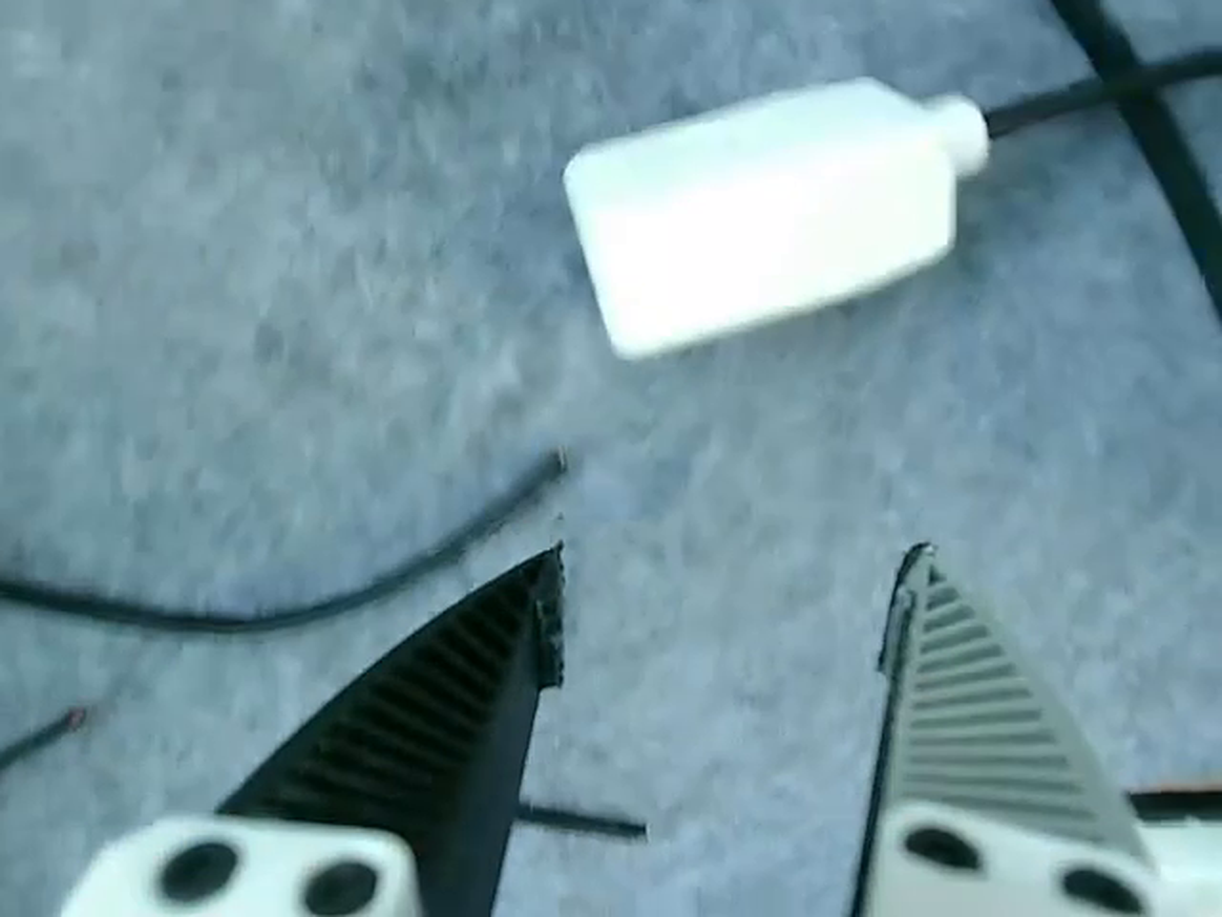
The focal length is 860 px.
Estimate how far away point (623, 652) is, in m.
0.185
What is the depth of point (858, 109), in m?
0.116
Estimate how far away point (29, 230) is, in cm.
13.5
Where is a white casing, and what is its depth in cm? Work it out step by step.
Pixel: (757, 211)
Opposite edges: (587, 259), (986, 149)
Apparent size = sqrt((986 - 587)^2 + (259 - 149)^2) = 414 px
Physical size ≈ 5.7 cm
Depth = focal length * physical size / apparent size = 860 * 5.7 / 414 = 11.8 cm
